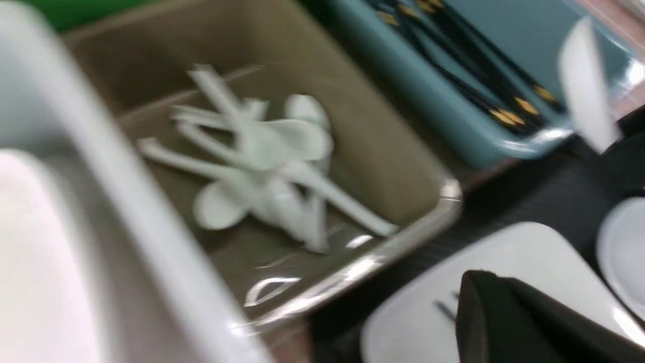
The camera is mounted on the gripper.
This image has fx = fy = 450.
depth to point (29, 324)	29.4 cm
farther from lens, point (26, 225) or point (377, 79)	Point (377, 79)
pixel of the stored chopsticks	(508, 117)
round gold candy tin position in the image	No round gold candy tin visible
